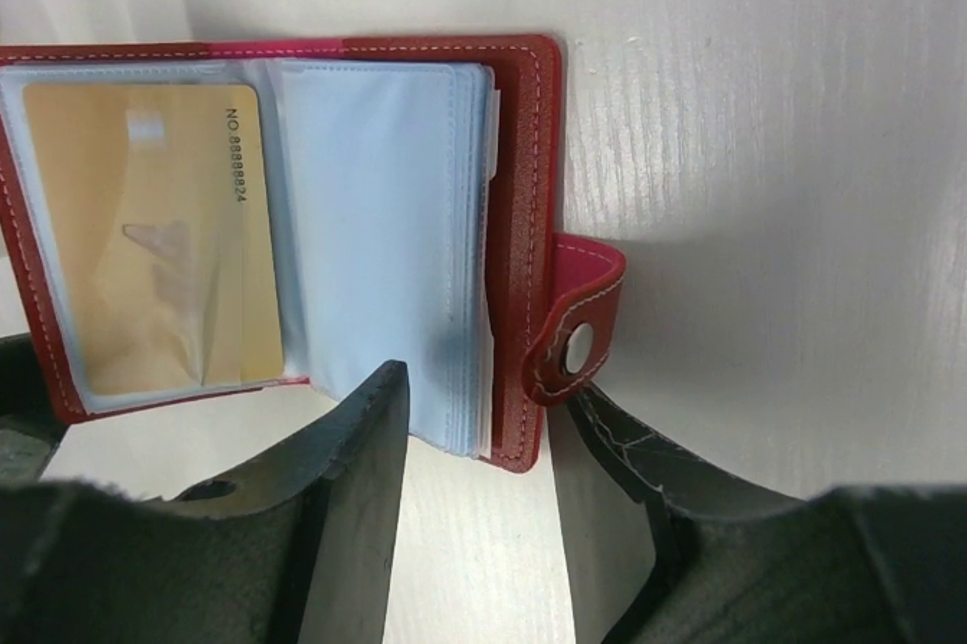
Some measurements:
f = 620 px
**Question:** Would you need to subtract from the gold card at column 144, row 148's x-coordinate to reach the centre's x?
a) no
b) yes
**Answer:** a

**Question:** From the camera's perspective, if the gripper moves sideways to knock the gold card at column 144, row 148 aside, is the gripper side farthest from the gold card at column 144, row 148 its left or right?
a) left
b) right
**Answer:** b

